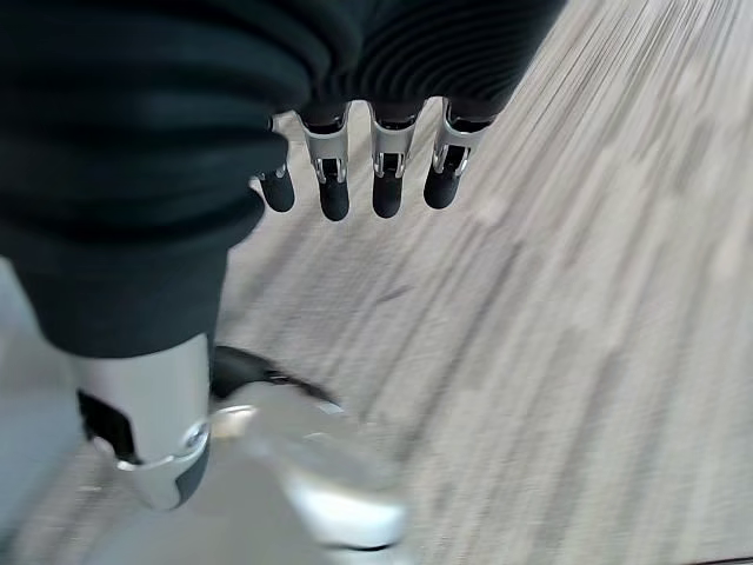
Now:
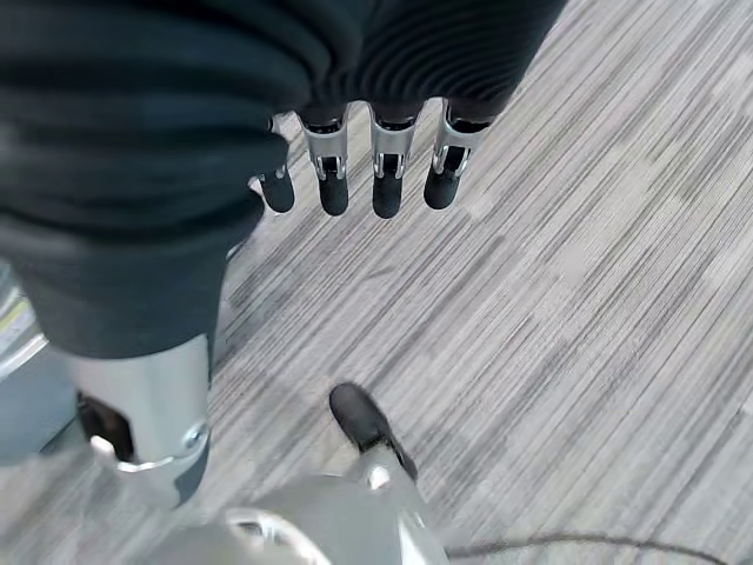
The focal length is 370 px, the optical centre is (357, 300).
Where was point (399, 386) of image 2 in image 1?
[449, 431]
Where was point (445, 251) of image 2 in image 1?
[465, 261]
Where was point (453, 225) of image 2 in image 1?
[467, 232]
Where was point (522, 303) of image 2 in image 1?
[561, 312]
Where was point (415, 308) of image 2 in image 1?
[446, 333]
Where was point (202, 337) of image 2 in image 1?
on the gripper
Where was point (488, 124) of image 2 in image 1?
on the gripper
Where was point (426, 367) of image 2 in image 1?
[473, 404]
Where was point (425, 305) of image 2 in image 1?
[456, 327]
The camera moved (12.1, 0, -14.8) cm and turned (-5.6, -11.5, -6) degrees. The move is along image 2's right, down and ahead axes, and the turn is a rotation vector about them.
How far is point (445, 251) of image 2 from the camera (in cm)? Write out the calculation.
In image 1: (465, 261)
Lens distortion: small
Without the rotation = (465, 261) rotated by (5.6, 11.5, 6) degrees = (560, 236)
Parallax in x = 560 − 445 = 115 px
Pixels from centre = 560 − 357 = 203 px
Depth = (focal length × move right − pixels from centre × move ahead) ÷ parallax = (370 × 12.1 − 203 × (-14.8)) ÷ 115 = (4477 − (-3004.4)) ÷ 115 = 7481.4 ÷ 115 = 65.1 cm
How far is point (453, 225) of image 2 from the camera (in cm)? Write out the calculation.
In image 1: (467, 232)
Lens distortion: small
Without the rotation = (467, 232) rotated by (5.6, 11.5, 6) degrees = (567, 203)
Parallax in x = 567 − 453 = 114 px
Pixels from centre = 567 − 357 = 210 px
Depth = (focal length × move right − pixels from centre × move ahead) ÷ parallax = (370 × 12.1 − 210 × (-14.8)) ÷ 114 = (4477 − (-3108)) ÷ 114 = 7585 ÷ 114 = 66.5 cm
